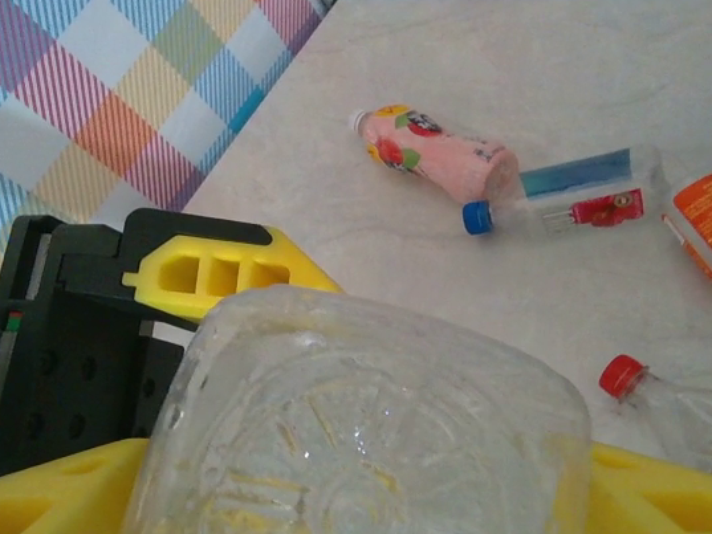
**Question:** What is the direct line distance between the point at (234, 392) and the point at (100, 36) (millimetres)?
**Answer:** It's about 745 mm.

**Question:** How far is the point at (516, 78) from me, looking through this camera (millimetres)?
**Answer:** I'd estimate 589 mm.

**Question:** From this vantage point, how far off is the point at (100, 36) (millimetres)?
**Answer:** Maybe 668 mm.

